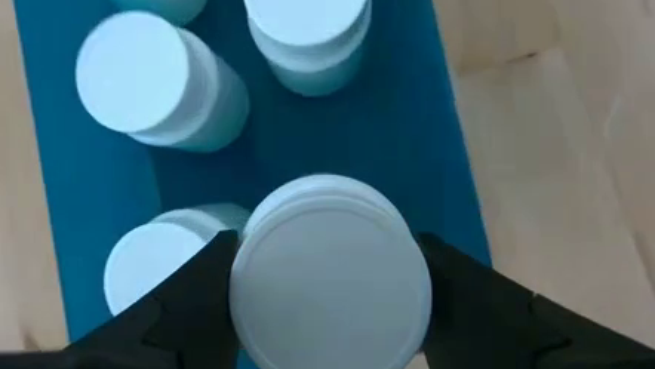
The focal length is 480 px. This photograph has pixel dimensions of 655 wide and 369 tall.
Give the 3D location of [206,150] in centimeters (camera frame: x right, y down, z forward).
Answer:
(-5.1, -1.4, 19.6)

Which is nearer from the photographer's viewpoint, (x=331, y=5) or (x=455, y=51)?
(x=331, y=5)

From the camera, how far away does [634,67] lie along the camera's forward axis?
208 millimetres

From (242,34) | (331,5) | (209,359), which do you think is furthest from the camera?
(242,34)

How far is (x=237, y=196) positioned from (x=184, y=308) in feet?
0.474

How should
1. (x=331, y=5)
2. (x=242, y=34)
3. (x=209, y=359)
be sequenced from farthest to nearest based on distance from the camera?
(x=242, y=34) → (x=331, y=5) → (x=209, y=359)

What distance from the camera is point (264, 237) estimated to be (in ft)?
0.294

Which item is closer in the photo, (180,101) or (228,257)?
(228,257)

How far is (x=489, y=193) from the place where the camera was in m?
0.210

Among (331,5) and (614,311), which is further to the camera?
(614,311)

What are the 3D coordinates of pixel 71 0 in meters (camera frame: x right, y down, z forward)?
(-0.091, -0.065, 0.159)

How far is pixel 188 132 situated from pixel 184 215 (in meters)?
0.027

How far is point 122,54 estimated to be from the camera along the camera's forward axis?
0.450 ft

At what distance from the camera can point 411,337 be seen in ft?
0.304

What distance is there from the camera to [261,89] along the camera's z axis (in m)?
0.210

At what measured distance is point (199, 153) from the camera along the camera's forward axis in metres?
0.211

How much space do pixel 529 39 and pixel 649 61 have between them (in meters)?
0.049

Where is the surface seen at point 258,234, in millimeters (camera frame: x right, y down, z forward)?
(-13, 9, 90)

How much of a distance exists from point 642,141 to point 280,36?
0.532 feet

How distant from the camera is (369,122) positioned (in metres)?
0.210

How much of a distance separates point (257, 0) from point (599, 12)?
0.502ft

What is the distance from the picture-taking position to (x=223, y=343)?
3.20 inches
